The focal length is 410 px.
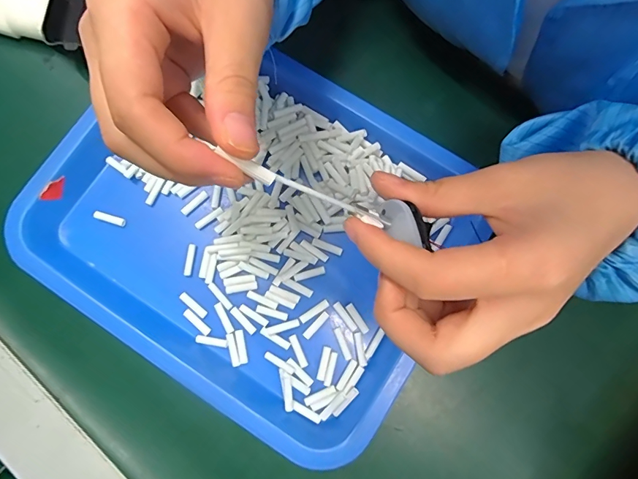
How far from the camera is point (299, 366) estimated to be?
279 millimetres

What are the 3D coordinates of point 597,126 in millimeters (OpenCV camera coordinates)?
(128, -52, 189)

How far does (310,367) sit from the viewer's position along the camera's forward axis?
11.03 inches

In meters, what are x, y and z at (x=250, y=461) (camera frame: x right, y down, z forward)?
(-0.047, 0.151, 0.282)

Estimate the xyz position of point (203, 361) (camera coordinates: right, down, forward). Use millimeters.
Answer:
(-79, 84, 282)

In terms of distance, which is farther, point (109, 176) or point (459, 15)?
point (109, 176)

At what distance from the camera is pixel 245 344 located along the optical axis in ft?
0.93

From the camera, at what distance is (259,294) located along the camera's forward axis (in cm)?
28.8

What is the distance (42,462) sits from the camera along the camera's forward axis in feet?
0.90

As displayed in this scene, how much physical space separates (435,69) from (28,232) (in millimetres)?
319

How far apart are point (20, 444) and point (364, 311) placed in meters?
0.25

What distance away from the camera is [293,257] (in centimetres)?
29.2

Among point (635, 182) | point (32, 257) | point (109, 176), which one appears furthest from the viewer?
point (109, 176)

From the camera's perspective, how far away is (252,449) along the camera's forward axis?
285 millimetres

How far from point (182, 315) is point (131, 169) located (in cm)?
11.3

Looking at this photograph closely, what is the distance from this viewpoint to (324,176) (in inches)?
11.78

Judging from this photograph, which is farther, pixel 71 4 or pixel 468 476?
pixel 71 4

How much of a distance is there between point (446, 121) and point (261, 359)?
22.5cm

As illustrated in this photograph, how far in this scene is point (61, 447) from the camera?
277mm

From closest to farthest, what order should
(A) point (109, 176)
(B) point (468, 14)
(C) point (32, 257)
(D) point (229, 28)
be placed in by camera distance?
1. (D) point (229, 28)
2. (B) point (468, 14)
3. (C) point (32, 257)
4. (A) point (109, 176)

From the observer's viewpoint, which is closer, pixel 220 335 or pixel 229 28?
pixel 229 28

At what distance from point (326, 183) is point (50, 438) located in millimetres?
257

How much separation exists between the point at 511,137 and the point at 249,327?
20.4 cm
